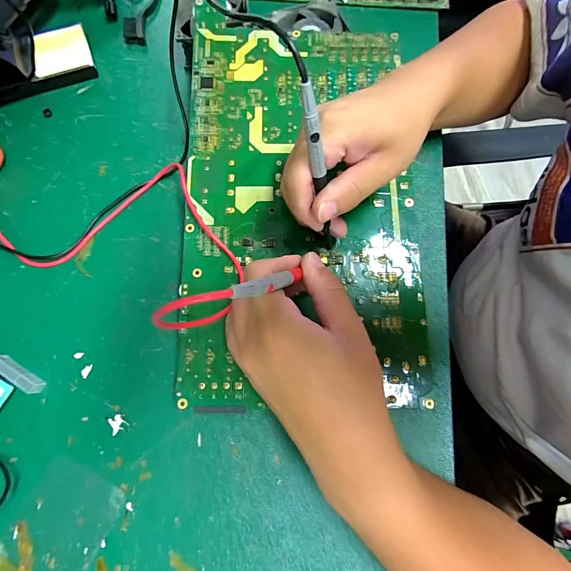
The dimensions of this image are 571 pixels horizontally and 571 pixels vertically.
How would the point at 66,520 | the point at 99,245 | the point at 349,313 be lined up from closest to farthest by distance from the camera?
the point at 349,313 → the point at 66,520 → the point at 99,245

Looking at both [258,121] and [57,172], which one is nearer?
[258,121]

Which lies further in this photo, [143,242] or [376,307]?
[143,242]

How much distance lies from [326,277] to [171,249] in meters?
0.174

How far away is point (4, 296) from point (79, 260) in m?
0.073

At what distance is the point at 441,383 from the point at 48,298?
35.9cm

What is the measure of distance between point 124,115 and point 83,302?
0.690ft

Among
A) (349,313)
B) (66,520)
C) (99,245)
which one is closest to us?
(349,313)

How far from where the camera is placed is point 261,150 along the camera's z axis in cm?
28.6

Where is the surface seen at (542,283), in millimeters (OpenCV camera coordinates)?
(233, -3, 299)

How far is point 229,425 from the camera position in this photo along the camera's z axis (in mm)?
276

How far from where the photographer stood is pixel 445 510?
0.614 feet

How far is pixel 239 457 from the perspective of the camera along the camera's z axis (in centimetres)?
27.0

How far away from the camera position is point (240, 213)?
276 millimetres

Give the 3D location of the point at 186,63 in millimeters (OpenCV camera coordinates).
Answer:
(-115, -258, 363)

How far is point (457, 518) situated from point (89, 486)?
0.856 feet

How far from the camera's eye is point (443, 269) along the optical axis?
1.017 feet

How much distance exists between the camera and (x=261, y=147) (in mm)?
286

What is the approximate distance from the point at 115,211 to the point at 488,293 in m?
0.408

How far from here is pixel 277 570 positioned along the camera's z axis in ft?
0.825

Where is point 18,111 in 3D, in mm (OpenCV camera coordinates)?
(-295, -193, 346)

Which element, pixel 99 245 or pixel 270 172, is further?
pixel 99 245

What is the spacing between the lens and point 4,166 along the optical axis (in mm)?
330
